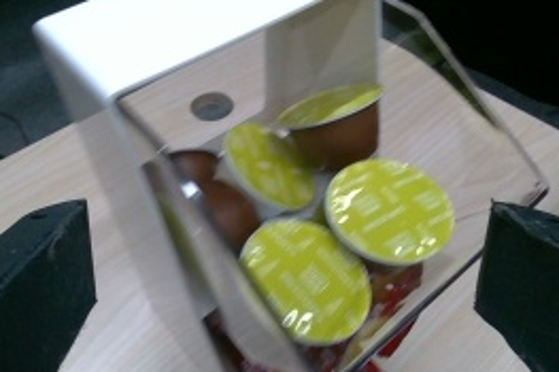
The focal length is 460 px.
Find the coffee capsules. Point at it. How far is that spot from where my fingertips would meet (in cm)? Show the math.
Where the fingertips would meet: pixel (283, 230), depth ≈ 11.4 cm
Coffee capsules: pixel (307, 281), depth ≈ 18.0 cm
Ahead = object depth - fingertip depth = 18.0 - 11.4 = 6.6 cm
Right of the fingertips ≈ 1.5 cm
Down from the fingertips ≈ 2.4 cm
Distance = √(ahead² + right² + down²) = √(6.6² + 1.5² + 2.4²) = 7.2 cm
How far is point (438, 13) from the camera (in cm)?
140.2
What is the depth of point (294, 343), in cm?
14.2
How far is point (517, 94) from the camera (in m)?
1.377
